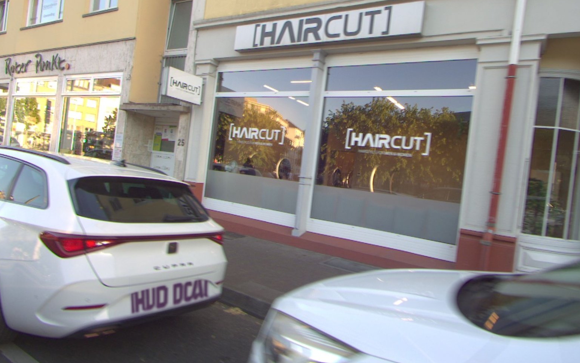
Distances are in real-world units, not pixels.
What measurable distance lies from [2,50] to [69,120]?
5.49 metres

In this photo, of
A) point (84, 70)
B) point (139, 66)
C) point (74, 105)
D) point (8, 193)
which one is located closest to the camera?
point (8, 193)

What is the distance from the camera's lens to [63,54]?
40.7 ft

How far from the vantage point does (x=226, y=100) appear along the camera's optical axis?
926 cm

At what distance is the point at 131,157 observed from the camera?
34.6ft

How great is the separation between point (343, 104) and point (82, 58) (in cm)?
806

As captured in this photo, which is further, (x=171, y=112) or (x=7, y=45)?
(x=7, y=45)

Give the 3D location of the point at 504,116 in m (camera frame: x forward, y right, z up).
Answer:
(5.02, 3.04, 0.88)

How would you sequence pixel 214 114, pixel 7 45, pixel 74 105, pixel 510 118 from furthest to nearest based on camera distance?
pixel 7 45, pixel 74 105, pixel 214 114, pixel 510 118

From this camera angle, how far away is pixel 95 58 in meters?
11.4

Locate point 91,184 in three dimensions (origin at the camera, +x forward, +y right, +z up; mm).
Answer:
(2942, -1515, -20)

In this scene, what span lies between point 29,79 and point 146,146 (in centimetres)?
643

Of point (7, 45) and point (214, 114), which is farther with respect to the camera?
point (7, 45)

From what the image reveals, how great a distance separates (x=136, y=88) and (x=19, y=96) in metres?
6.71

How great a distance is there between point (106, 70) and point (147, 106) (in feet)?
8.58

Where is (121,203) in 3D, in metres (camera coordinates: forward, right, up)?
(2.95, -1.30, -0.16)

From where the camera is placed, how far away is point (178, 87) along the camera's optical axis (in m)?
8.08

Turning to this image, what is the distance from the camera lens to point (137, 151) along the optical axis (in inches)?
421

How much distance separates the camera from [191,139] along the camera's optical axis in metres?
8.92

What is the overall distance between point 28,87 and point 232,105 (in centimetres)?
992

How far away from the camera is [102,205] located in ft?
9.07

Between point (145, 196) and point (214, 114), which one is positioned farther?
point (214, 114)

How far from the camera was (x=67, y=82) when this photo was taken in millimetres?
12317
